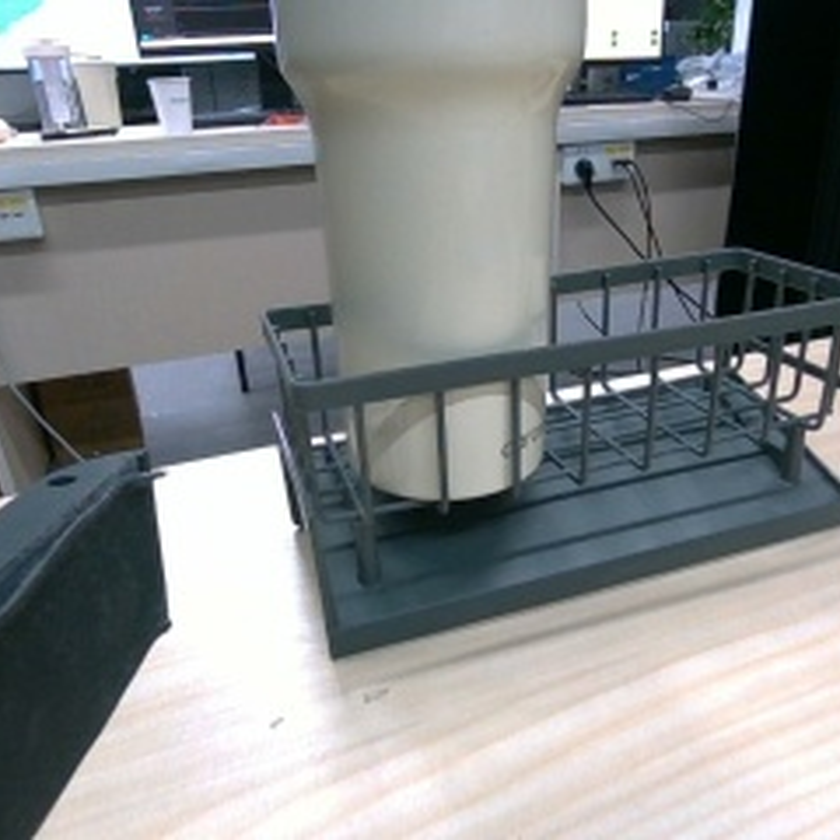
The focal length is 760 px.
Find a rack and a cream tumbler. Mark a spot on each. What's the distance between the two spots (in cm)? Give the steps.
Rack: at (722, 337), depth ≈ 27.3 cm
Cream tumbler: at (428, 78), depth ≈ 20.8 cm
Offset in the image plane ≈ 12.2 cm
Depth offset = 27.3 − 20.8 = 6.5 cm
Distance = √(offset in the image plane² + depth offset²) = √(12.2² + 6.5²) = 13.8 cm
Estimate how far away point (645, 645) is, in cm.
26.9
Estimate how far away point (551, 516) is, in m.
0.310
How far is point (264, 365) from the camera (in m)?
2.429
